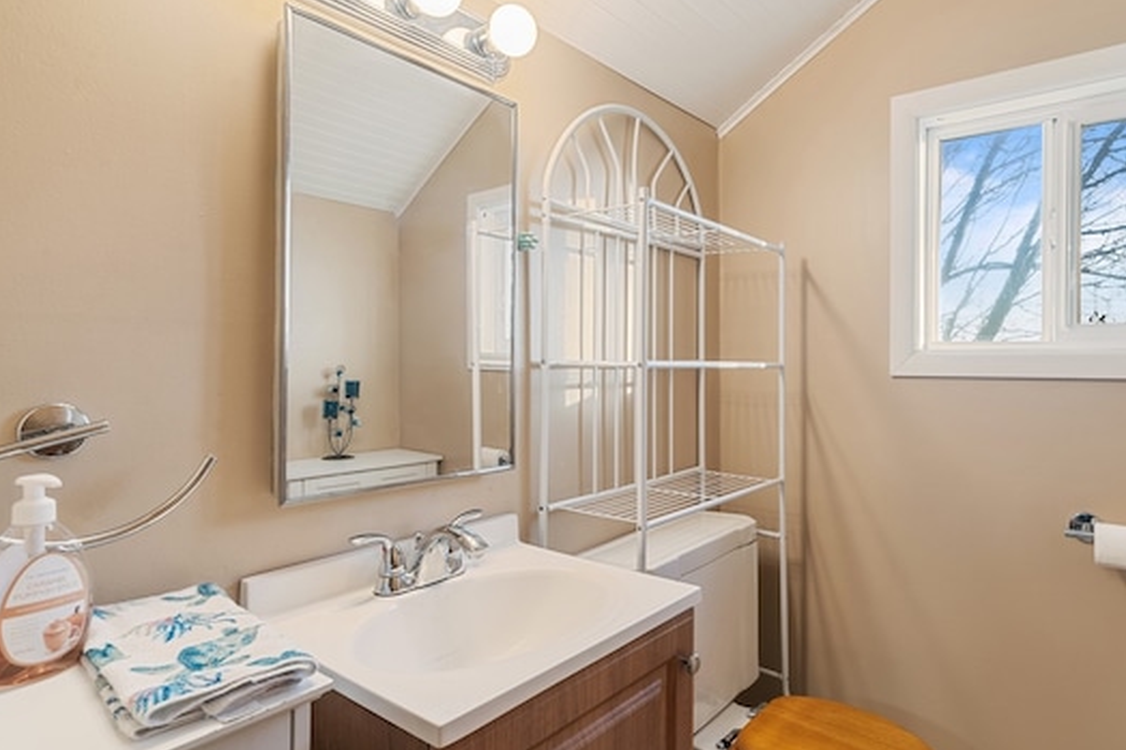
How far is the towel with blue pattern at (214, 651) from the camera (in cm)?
67.2
